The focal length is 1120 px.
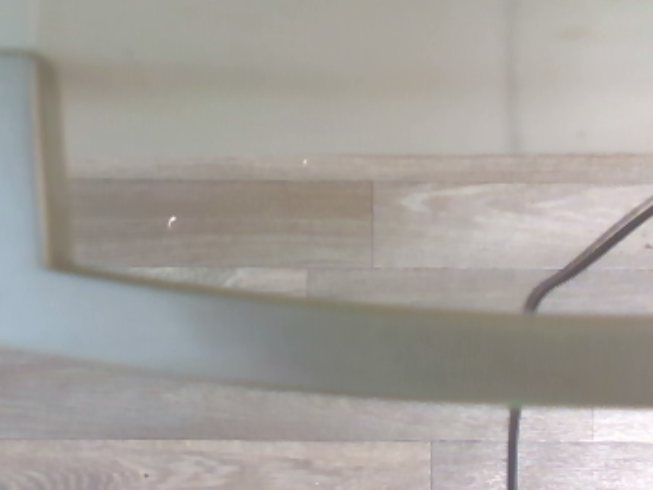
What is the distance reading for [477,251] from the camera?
84.7 cm

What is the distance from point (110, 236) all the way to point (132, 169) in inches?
2.08

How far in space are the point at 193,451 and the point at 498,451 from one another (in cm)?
22.6

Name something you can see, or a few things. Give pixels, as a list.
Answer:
- silver handle [284, 340]

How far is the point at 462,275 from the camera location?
2.776ft

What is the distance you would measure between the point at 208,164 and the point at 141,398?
182 mm

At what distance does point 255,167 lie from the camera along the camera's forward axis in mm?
841

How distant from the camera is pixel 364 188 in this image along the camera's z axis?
0.84 meters

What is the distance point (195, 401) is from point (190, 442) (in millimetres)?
30

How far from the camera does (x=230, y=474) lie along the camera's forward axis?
83.0 cm

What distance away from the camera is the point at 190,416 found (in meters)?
0.83

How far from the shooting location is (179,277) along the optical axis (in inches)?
32.86

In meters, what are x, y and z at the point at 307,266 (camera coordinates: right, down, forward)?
(-0.014, 0.016, 0.839)

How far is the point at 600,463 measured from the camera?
2.783ft

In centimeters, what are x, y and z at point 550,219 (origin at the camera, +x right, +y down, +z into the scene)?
(16.6, -1.9, 85.1)
